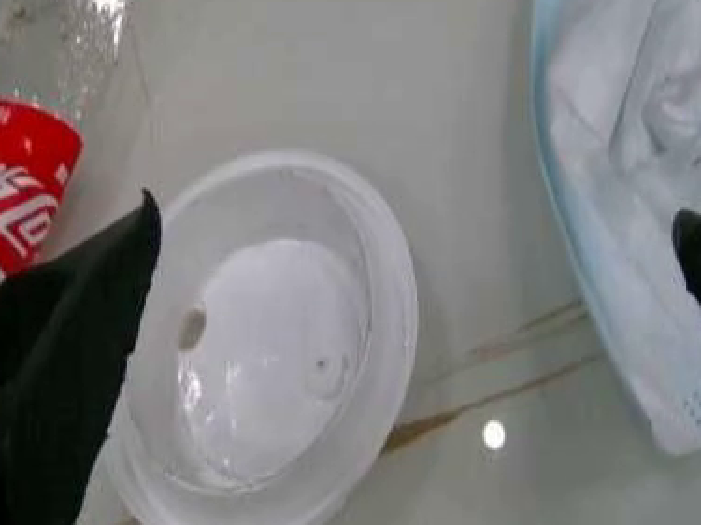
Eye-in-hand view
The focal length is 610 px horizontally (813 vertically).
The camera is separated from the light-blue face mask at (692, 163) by 178 millimetres.
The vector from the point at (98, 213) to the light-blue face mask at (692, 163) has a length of 204 millimetres.
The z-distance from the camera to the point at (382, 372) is 169 millimetres.
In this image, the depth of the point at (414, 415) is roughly 171 millimetres.
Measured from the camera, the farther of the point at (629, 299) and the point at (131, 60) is the point at (131, 60).
